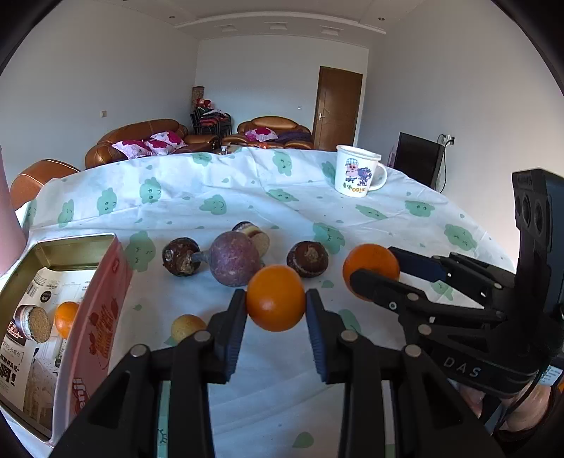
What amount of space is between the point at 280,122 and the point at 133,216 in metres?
3.93

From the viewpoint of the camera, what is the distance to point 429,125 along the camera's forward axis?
61.63 inches

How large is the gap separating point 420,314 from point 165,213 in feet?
1.10

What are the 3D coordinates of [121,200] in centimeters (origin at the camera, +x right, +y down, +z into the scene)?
(-28.4, -7.4, 31.7)

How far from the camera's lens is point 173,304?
16.9cm

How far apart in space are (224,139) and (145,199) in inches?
133.69

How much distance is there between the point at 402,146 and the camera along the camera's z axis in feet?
5.62

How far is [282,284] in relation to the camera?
0.11m

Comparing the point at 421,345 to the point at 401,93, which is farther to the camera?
the point at 401,93

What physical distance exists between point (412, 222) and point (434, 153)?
1.40m

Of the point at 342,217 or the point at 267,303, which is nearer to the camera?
the point at 267,303

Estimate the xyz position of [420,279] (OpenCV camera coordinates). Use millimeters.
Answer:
(177, 48, 219)

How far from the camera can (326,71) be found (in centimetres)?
322.5

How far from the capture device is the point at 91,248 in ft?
0.56

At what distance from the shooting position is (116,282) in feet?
0.50

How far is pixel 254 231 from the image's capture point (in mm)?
223

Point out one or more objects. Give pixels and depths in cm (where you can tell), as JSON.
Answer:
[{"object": "small yellow fruit", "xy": [188, 328]}, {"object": "small orange", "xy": [276, 298], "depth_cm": 10.7}, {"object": "purple passion fruit", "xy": [235, 259], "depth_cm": 16.9}, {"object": "open pink tin", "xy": [100, 310], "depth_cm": 11.8}]

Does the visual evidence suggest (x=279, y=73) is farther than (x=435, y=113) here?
Yes
